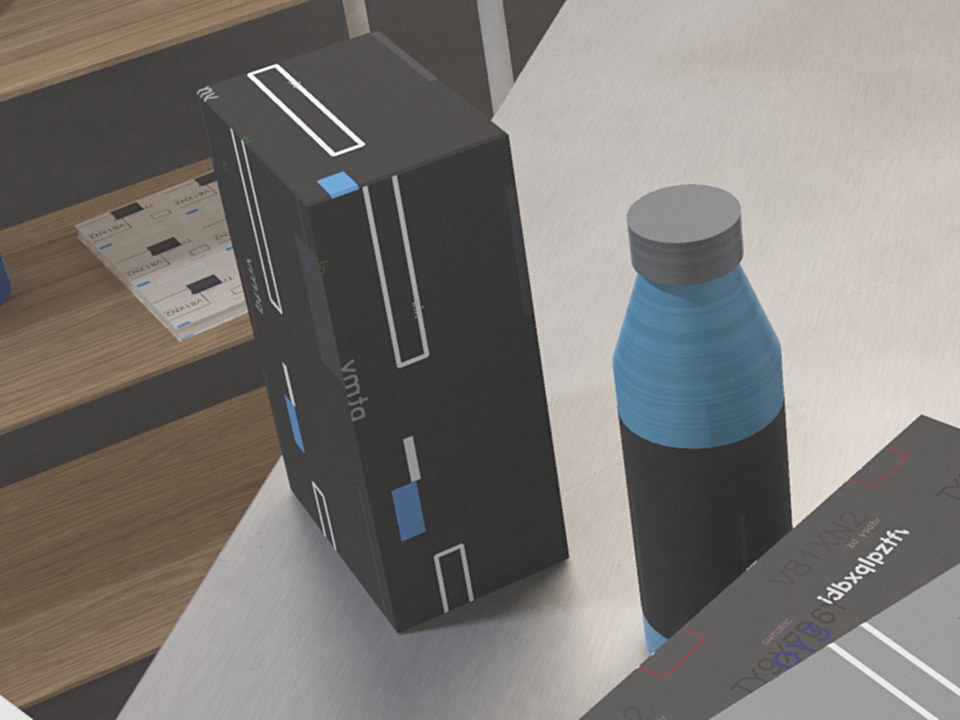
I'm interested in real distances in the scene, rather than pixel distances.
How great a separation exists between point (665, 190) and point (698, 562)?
106 millimetres

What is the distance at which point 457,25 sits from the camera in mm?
2657

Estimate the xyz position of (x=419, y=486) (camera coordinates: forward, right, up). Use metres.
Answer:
(0.601, -0.018, -0.038)

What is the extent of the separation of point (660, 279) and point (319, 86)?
13.7 centimetres

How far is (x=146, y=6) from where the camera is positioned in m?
1.498

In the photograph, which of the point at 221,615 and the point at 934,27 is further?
the point at 934,27

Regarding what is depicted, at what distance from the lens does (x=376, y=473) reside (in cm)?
59.1

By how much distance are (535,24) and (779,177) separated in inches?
72.31

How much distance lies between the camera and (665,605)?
1.891 feet

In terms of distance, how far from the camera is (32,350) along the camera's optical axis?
63.51 inches

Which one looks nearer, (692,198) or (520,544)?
(692,198)

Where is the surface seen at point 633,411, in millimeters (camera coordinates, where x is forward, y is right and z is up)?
(542, 42, -14)

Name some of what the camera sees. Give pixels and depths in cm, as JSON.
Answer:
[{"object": "bottle", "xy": [697, 407], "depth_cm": 53.0}]

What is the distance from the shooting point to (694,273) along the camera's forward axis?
51.6 cm

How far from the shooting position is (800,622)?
0.461 metres

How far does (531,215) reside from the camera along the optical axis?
82.9 centimetres

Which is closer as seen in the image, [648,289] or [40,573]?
[648,289]
